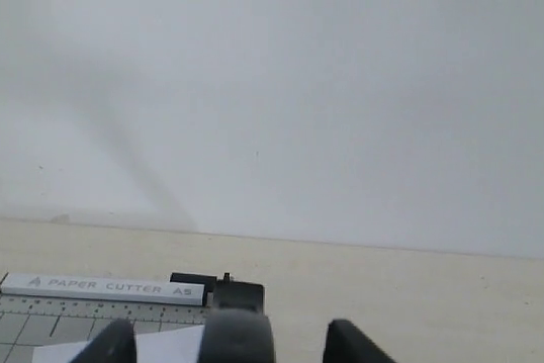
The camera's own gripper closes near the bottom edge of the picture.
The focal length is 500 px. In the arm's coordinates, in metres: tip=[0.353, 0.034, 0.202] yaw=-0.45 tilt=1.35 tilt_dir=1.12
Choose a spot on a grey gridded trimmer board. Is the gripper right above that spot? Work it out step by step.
Grey gridded trimmer board: at (38, 308)
Going straight down, the gripper lands at: (231, 354)
Offset right in the image ~ -0.144 m
Offset up in the image ~ 0.209 m
Image right, in the arm's axes = (cos(yaw), sin(yaw)) = (cos(-0.45), sin(-0.45)) = (0.900, -0.435)
Image up, in the arm's axes = (-sin(yaw), cos(yaw)) = (0.435, 0.900)
Move = offset right * image right + offset up * image up = -0.144 * (0.900, -0.435) + 0.209 * (0.435, 0.900) = (-0.039, 0.251) m
Goal = tip + move = (0.353, 0.034) + (-0.039, 0.251) = (0.314, 0.285) m
Distance to move = sqrt((-0.039)**2 + 0.251**2) = 0.254 m
Lined up (within 0.02 m)? 0.254 >= 0.02, so no
